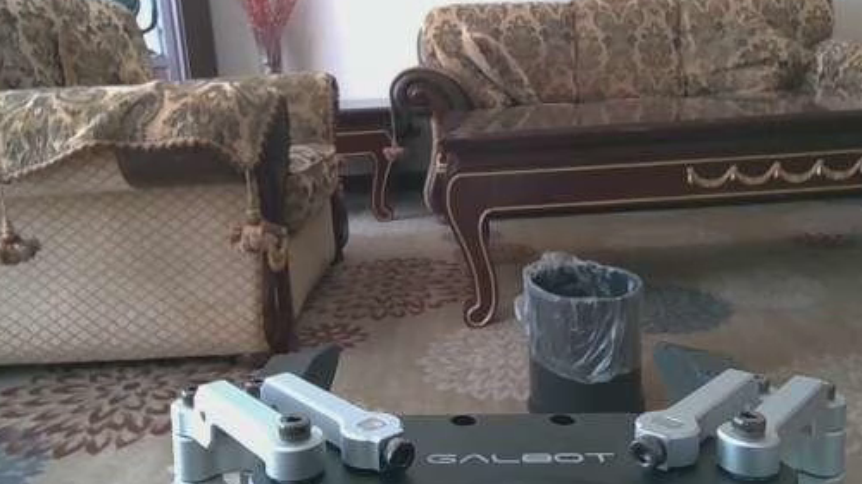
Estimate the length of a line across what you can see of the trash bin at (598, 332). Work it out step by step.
Actual size ≈ 19.9 cm
Endpoints: (528, 333), (640, 332)
Size in the image = √((640 − 528)² + (333 − 332)²) = 112 px
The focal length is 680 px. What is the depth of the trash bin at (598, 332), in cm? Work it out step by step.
Distance = focal length × actual size / size in the image = 680 × 19.9 / 112 = 120.8 cm
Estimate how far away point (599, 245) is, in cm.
243.6
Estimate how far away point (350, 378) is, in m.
1.51
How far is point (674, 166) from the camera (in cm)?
168.4
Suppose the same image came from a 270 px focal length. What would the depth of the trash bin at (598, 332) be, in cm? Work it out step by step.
Distance = focal length × actual size / size in the image = 270 × 19.9 / 112 = 48.0 cm
